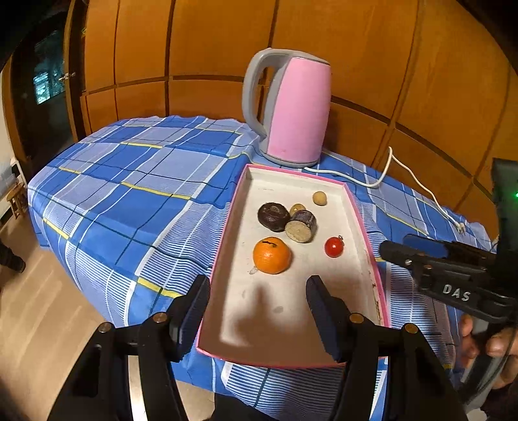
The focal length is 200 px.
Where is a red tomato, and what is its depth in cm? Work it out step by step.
Position in the image: (333, 247)
Opposite edges: (334, 236), (334, 257)
Size in pixels = 257 - 236 = 21 px
Actual size ≈ 2.6 cm
Depth = focal length * actual size / size in pixels = 200 * 2.6 / 21 = 24.8 cm
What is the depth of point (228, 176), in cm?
35.4
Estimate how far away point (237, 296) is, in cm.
19.6
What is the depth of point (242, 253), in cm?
23.6
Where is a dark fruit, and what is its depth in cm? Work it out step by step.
Position in the image: (272, 215)
Opposite edges: (259, 208), (286, 223)
Size in pixels = sqrt((286 - 259)^2 + (223 - 208)^2) = 31 px
Actual size ≈ 4.0 cm
Depth = focal length * actual size / size in pixels = 200 * 4.0 / 31 = 25.8 cm
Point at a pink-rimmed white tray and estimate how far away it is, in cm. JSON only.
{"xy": [258, 319], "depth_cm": 18.1}
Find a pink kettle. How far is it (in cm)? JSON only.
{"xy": [292, 130], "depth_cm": 34.8}
